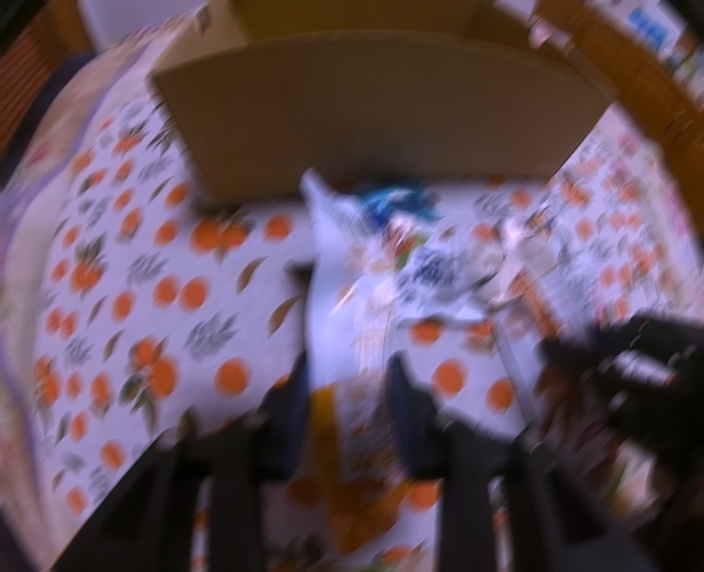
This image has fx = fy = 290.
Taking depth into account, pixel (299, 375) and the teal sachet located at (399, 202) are 5.4 in apart.
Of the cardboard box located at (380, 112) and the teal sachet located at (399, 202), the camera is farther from the teal sachet.
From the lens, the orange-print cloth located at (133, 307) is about 6.7 in away.
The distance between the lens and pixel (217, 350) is 6.5 in.
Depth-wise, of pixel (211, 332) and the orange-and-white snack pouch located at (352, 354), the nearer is the orange-and-white snack pouch located at (352, 354).
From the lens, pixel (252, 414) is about 3.2 in away.
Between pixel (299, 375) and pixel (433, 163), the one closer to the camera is pixel (299, 375).
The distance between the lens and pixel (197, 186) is 8.2 in.
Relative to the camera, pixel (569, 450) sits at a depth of 5.5 in.
